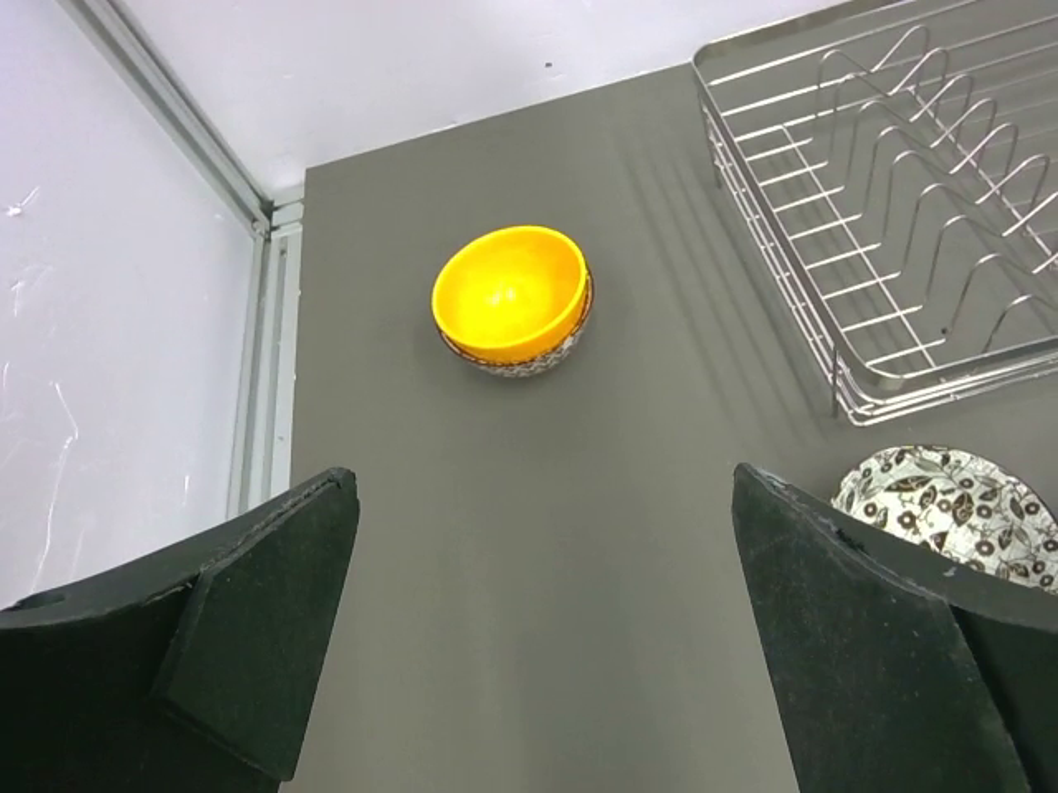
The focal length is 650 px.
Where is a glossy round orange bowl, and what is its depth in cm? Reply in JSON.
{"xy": [513, 289], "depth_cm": 49.6}
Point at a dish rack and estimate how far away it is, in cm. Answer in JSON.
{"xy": [883, 132], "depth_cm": 52.8}
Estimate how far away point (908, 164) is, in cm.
52.0
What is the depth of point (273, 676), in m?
0.10
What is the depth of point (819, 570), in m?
0.10
